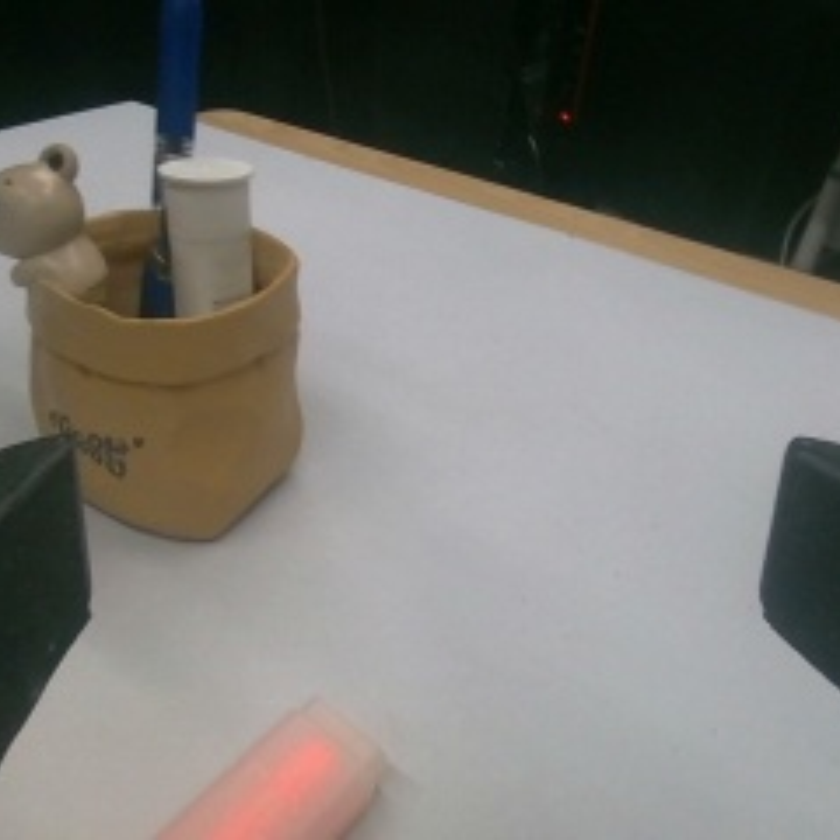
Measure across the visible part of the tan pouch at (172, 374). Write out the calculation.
Real span ≈ 7.7 cm
Edge pixels: (33, 374), (292, 374)
Span in pixels = 292 − 33 = 259 px
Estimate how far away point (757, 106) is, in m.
1.595
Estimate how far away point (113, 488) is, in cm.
22.5
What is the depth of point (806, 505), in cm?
8.3
